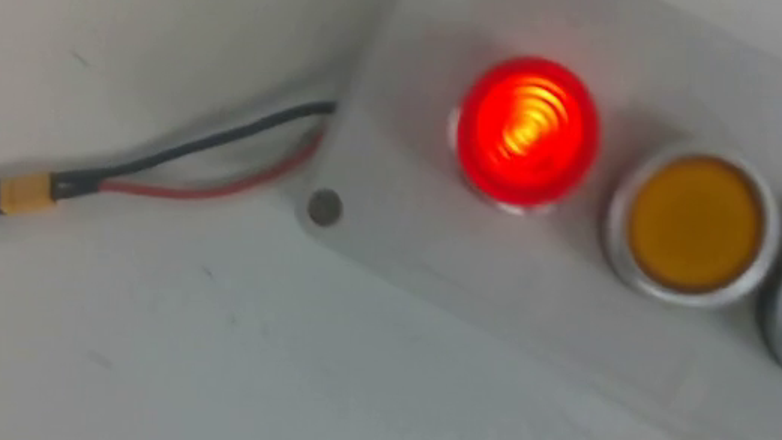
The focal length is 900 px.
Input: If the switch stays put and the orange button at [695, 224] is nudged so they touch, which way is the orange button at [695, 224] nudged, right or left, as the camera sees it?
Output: left
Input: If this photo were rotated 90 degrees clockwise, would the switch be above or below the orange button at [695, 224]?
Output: above
